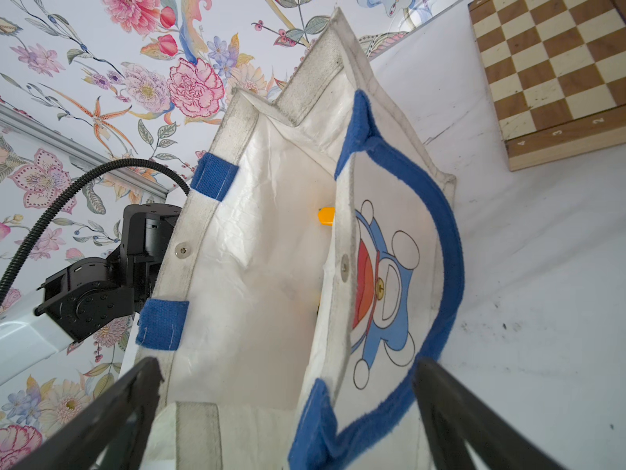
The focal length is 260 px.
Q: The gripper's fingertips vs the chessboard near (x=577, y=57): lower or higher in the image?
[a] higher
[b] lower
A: b
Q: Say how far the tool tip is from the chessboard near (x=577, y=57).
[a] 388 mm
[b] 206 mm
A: a
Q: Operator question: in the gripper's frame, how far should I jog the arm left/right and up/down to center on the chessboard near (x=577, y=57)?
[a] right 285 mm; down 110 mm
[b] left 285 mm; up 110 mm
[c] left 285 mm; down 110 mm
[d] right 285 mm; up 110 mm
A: d
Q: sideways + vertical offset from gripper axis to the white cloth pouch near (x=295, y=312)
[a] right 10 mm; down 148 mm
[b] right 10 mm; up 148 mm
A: a
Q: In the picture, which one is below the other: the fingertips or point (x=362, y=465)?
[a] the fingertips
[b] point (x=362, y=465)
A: b
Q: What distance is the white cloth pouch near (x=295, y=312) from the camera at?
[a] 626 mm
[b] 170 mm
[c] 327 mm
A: c
